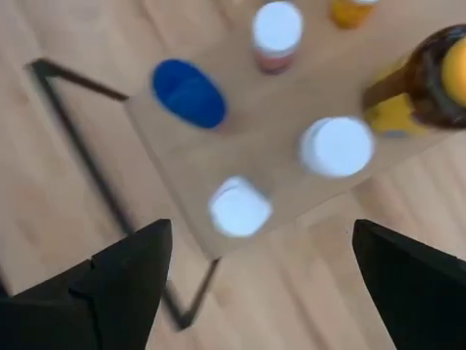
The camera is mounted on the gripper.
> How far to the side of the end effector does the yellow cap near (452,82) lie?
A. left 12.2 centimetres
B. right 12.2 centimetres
B. right 12.2 centimetres
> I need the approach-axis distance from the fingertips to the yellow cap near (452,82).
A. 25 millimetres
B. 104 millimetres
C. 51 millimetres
B. 104 millimetres
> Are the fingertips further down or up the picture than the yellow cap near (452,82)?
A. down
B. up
A. down
